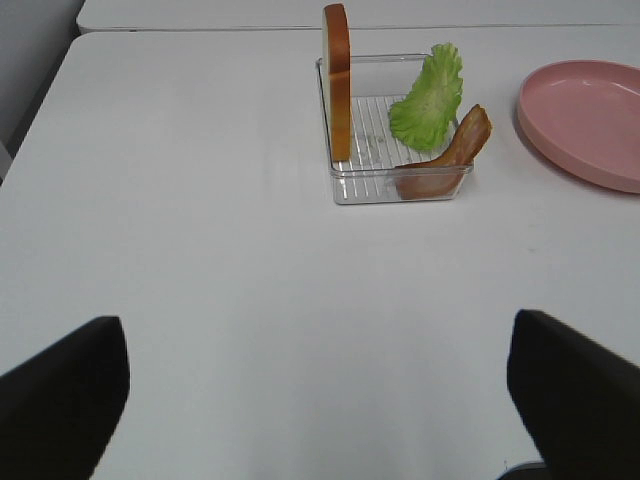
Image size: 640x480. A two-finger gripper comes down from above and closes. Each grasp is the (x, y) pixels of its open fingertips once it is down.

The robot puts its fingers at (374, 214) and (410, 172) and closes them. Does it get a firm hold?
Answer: Yes

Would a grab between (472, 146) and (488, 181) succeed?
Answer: No

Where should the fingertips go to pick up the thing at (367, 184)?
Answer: [[403, 147], [425, 203]]

